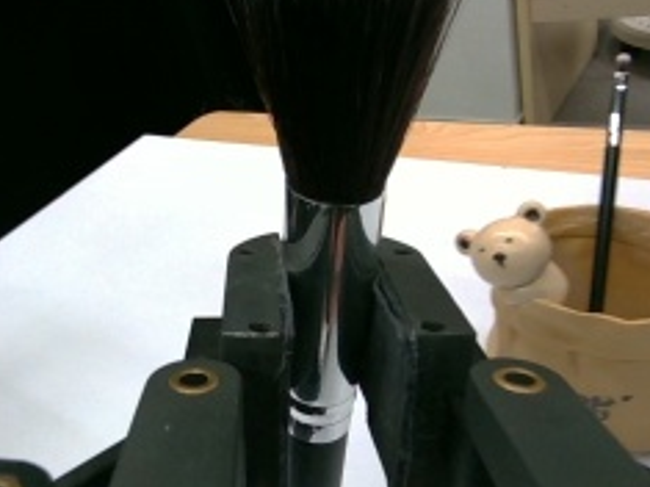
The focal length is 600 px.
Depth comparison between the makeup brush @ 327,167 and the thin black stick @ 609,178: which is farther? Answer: thin black stick
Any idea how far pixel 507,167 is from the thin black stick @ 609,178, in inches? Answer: 7.5
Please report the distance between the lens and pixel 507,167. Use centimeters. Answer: 43.8
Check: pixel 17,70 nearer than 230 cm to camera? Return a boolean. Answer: true
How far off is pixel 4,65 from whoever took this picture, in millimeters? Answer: 1222
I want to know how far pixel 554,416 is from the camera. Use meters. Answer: 0.066
